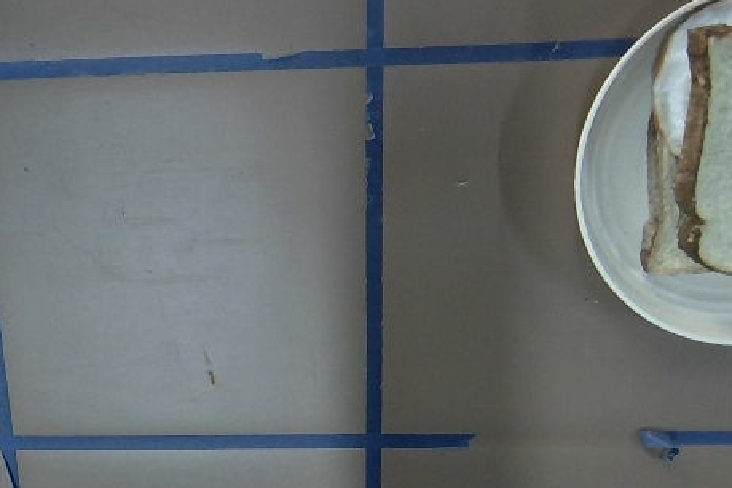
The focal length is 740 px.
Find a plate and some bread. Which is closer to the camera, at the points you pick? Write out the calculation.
Plate: at (716, 308), depth ≈ 43.9 cm
Bread: at (720, 179), depth ≈ 38.7 cm
Depths: 38.7 < 43.9
Closer: bread
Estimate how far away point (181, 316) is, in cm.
46.9
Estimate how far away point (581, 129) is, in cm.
42.9
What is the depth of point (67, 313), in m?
0.473
